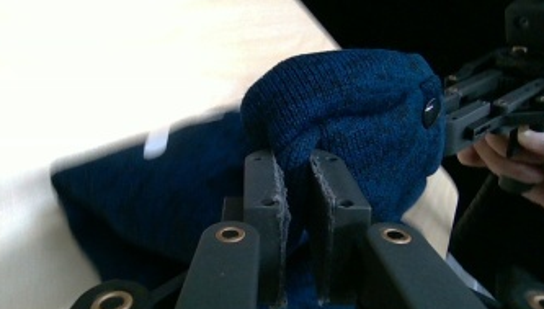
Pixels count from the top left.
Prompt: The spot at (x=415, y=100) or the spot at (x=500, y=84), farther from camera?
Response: spot at (x=500, y=84)

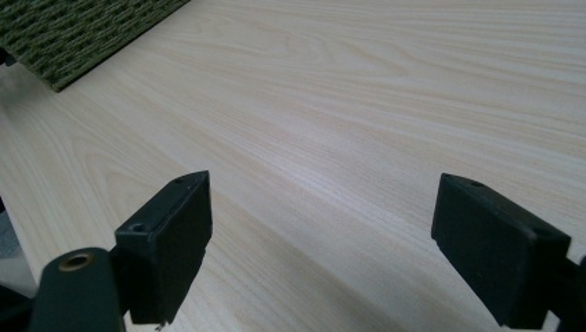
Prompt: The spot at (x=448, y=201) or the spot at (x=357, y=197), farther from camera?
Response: spot at (x=357, y=197)

